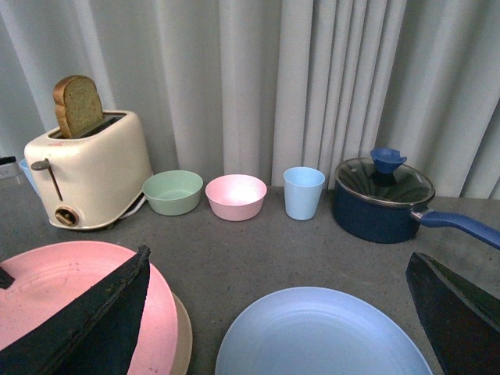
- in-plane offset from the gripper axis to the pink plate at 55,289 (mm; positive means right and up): -247, -223
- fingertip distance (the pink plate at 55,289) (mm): 383
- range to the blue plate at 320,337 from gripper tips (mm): 319
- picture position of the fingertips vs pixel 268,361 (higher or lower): higher
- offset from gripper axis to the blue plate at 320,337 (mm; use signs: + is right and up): 76, -267
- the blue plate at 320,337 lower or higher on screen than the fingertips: lower
